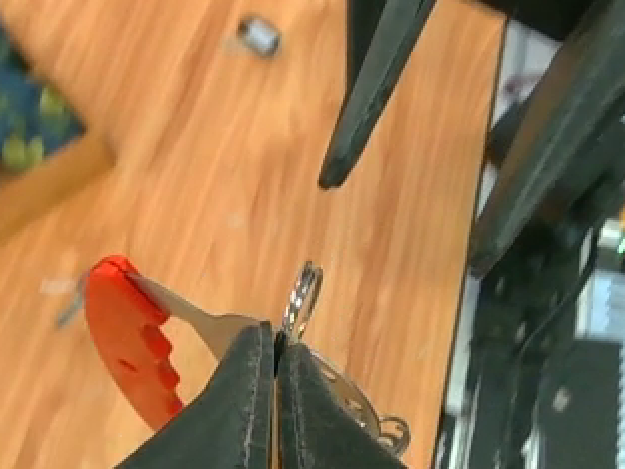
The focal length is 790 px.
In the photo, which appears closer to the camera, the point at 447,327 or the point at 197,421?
the point at 197,421

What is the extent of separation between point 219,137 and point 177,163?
42 millimetres

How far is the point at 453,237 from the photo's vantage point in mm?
604

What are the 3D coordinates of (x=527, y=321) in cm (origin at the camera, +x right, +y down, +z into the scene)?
(15.3, 6.2, 56.2)

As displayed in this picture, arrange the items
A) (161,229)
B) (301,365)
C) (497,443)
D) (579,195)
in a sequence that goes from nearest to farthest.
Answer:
(301,365) → (579,195) → (497,443) → (161,229)

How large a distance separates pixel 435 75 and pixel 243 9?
0.613ft

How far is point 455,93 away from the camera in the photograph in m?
0.672

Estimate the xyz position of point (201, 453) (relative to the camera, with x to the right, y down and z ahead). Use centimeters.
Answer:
(-1.2, 2.4, 8.6)

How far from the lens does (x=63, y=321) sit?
1.871 ft

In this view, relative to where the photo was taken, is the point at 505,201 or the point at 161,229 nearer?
the point at 505,201

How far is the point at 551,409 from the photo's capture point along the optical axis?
0.537 m

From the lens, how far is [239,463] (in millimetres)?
84

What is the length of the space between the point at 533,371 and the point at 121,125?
38.2 centimetres

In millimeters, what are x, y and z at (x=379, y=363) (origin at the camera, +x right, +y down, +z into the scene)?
(47, 92, 555)

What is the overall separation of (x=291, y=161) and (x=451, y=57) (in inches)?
6.91

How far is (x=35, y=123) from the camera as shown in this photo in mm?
618

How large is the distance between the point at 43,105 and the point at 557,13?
0.507 meters

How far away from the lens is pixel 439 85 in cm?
67.1

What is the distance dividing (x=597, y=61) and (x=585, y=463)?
1.421ft

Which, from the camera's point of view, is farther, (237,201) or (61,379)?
(237,201)

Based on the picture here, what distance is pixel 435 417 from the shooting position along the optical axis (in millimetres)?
537

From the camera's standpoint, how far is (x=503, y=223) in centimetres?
15.5

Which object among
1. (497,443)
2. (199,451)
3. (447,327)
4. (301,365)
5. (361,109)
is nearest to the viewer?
(199,451)
